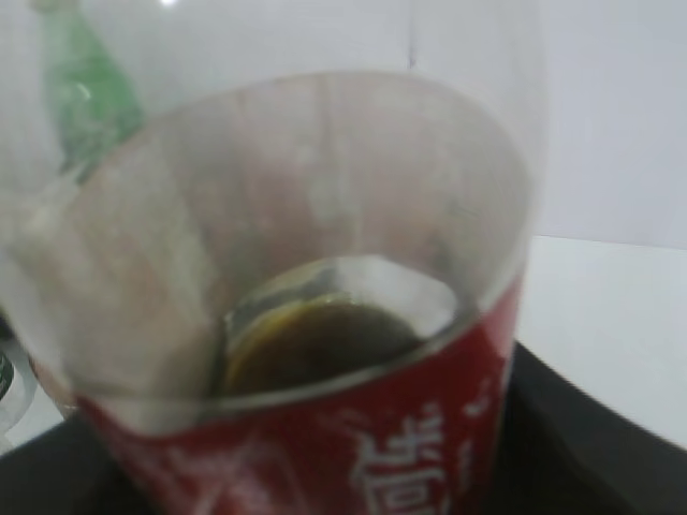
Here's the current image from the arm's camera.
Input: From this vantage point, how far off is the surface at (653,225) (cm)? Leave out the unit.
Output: 40.6
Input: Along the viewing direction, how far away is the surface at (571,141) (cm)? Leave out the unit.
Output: 38.3
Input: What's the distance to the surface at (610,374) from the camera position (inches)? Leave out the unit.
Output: 12.7
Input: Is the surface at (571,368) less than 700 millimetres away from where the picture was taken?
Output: yes
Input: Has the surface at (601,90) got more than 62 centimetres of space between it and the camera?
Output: no
